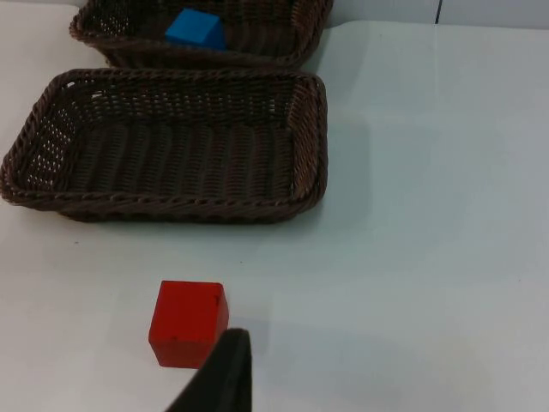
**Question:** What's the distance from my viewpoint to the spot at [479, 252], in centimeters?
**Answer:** 46.7 centimeters

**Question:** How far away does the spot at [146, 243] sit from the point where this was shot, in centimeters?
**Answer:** 49.1 centimeters

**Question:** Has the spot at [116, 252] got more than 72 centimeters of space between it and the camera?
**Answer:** No

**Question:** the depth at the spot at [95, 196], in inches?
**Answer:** 17.6 inches

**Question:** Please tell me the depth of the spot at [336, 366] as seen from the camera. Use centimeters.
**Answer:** 40.5 centimeters

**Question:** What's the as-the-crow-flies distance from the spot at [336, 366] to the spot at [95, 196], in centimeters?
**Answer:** 24.4 centimeters

